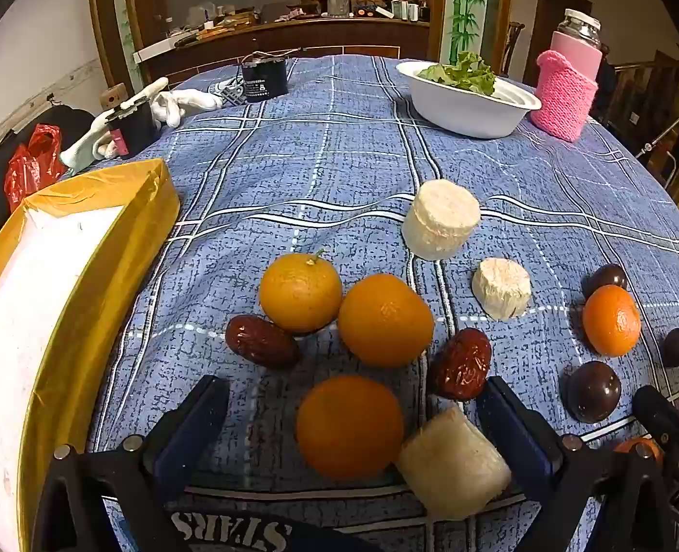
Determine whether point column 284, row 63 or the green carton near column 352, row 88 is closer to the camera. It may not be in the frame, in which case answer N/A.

N/A

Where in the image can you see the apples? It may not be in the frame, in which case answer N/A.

N/A

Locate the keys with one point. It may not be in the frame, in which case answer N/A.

N/A

